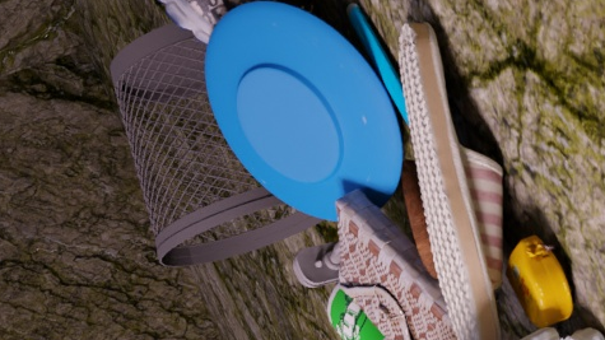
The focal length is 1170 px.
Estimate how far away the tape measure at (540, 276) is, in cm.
83.0
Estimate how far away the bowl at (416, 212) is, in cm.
96.9
